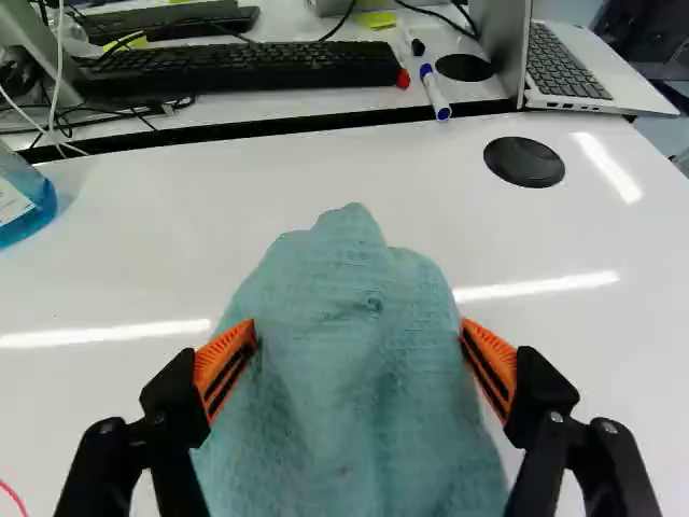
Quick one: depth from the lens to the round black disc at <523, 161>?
11.7 inches.

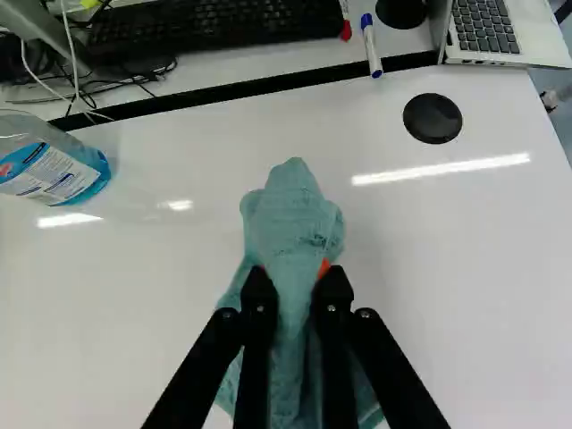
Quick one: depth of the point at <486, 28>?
13.4 inches.

